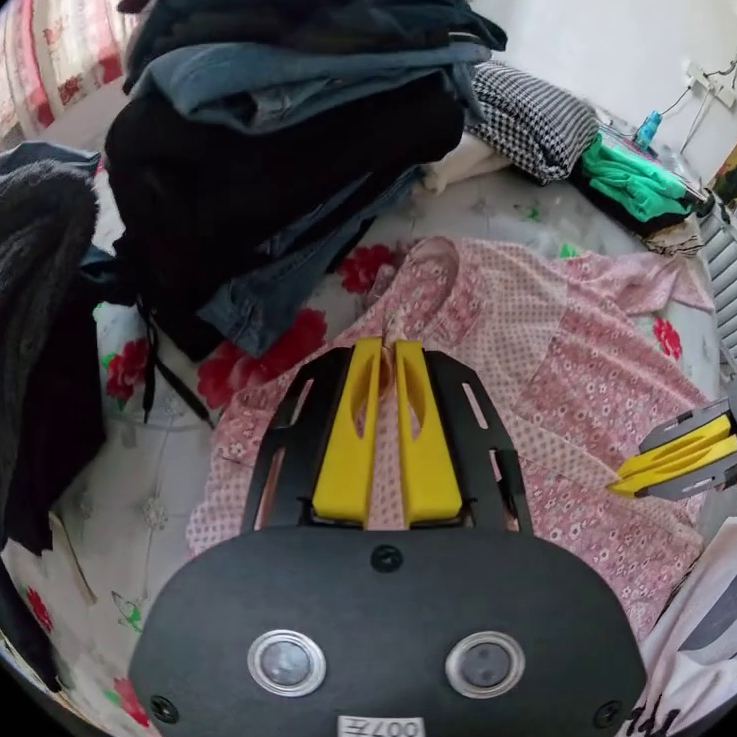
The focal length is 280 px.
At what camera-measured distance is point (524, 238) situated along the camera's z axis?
1.184ft

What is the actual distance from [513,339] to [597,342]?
0.135 metres

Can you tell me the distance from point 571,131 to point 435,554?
611mm

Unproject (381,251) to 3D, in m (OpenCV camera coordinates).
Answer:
(0.015, -0.149, 0.338)

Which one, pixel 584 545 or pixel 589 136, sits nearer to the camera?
pixel 584 545

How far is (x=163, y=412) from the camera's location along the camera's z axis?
0.916 feet

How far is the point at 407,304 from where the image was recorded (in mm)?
303

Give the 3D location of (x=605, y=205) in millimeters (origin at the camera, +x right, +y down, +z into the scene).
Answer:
(500, -336, 391)

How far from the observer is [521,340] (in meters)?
0.292

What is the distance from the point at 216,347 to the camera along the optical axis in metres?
0.297

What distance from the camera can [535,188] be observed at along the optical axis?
0.418 meters

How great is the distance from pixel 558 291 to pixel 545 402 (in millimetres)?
150

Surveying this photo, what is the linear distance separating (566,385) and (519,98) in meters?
0.455

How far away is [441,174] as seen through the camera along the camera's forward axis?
1.170 ft

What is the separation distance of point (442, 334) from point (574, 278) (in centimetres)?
22.8

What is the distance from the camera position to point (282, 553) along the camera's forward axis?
0.051 meters

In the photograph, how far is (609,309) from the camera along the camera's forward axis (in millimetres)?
298

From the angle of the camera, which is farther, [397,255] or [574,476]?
[397,255]

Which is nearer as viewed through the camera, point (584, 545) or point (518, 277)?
point (584, 545)

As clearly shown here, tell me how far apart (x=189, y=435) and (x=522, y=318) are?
40.0cm

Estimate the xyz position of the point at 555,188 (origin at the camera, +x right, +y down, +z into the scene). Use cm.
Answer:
(38.7, -37.0, 42.3)
